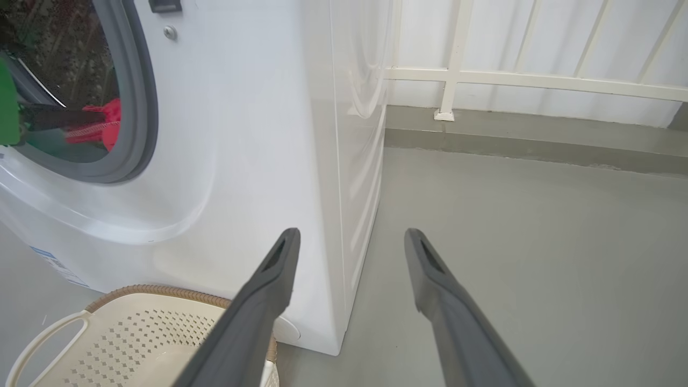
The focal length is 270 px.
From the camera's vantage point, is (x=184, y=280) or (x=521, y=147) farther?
(x=521, y=147)

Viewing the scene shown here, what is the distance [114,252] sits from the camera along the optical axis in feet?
1.21

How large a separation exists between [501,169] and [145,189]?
3.185 ft

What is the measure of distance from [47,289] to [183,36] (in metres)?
0.74

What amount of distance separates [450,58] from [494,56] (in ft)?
0.59

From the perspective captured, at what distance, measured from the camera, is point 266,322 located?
0.07 meters

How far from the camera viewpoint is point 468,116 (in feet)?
3.48

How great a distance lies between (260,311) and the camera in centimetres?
7.1

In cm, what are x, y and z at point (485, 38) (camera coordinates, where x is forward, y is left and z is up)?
(93.0, -51.8, 64.1)

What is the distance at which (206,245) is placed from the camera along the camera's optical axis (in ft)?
0.96

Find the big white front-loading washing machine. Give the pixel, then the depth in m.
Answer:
(242, 135), 0.188 m

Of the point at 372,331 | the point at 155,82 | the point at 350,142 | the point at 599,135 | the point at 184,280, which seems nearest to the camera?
the point at 155,82

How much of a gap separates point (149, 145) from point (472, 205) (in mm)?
744

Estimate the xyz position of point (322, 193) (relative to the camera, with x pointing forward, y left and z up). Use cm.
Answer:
(21.2, 1.7, 1.7)

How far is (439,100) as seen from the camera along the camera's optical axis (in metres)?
1.09

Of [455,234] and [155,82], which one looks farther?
[455,234]

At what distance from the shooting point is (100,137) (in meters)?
0.31

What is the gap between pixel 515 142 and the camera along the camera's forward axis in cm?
89.7
